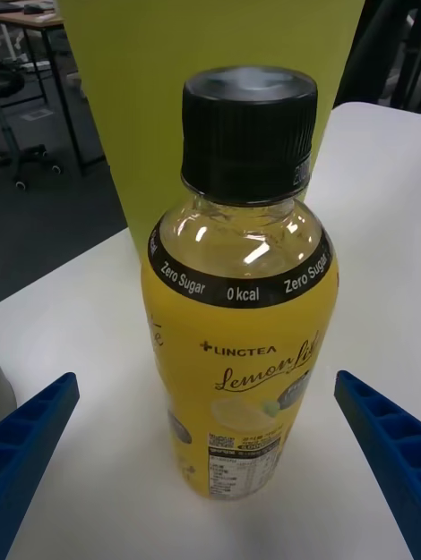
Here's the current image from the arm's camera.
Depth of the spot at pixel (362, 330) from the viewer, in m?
Looks like 0.284 meters.
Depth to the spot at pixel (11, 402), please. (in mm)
The spot at pixel (11, 402) sits about 228 millimeters away.
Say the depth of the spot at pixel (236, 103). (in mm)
68 millimeters, roughly.
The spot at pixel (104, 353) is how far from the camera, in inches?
About 10.6 inches.
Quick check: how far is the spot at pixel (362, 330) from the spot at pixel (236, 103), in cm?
The distance is about 25.8 centimeters.
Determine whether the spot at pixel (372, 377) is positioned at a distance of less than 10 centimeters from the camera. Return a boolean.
false
